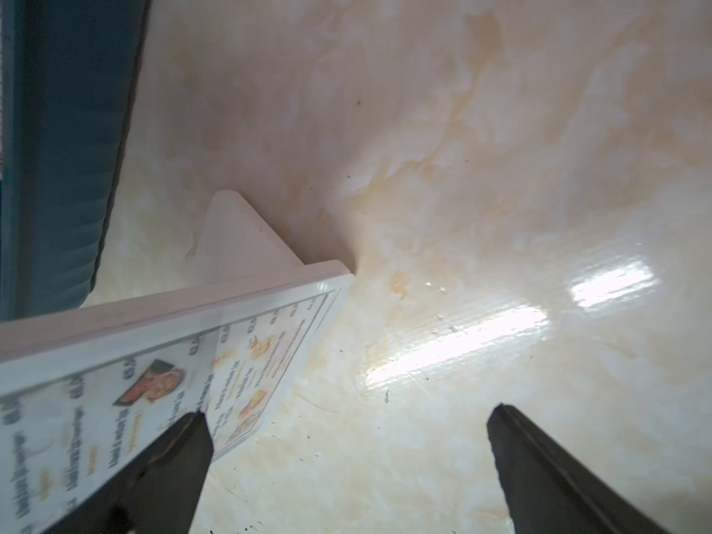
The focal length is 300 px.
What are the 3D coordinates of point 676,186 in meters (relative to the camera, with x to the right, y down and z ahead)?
(0.128, -0.030, 0.121)

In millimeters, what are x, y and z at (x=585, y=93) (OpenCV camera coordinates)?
(95, -67, 123)

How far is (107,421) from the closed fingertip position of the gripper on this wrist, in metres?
0.084

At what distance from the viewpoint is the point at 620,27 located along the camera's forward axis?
0.113 m

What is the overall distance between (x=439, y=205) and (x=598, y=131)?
0.227ft

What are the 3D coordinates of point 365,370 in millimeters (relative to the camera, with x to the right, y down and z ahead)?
(6, 64, 203)

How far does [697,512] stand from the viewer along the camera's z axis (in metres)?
0.151

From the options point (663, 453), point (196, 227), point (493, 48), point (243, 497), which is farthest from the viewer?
point (243, 497)

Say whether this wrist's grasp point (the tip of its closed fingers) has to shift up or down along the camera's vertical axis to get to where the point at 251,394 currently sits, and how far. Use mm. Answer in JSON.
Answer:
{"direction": "down", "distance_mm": 24}

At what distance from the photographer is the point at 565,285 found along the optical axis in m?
0.146

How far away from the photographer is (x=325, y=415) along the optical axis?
22.8 cm

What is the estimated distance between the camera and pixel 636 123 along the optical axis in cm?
12.0

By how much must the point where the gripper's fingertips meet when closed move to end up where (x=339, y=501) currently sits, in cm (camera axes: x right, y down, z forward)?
(-1.2, 12.9, 15.1)

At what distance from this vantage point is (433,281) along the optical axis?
0.169 metres

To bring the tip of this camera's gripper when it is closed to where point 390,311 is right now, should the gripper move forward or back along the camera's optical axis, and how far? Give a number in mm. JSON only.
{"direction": "forward", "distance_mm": 87}

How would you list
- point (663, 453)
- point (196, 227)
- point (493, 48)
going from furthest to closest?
1. point (196, 227)
2. point (663, 453)
3. point (493, 48)

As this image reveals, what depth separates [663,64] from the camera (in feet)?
0.369

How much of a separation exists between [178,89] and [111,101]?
0.044 metres

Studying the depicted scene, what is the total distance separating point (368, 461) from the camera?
224mm

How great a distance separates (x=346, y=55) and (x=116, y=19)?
0.137m

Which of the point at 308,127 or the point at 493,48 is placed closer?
the point at 493,48

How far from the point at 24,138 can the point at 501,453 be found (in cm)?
26.4

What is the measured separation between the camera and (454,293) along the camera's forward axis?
166mm

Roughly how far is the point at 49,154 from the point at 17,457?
169 millimetres

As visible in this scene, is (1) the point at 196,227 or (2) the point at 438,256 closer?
(2) the point at 438,256

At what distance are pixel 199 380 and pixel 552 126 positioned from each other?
183 millimetres
